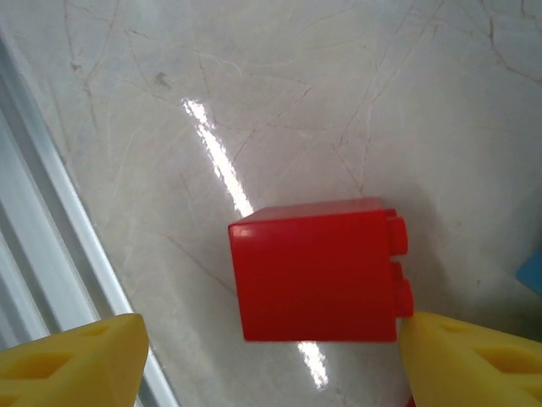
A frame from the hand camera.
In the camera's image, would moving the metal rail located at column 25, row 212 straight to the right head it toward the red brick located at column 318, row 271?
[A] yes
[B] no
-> A
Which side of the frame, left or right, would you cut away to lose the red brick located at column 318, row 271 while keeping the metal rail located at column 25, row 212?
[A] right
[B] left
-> A
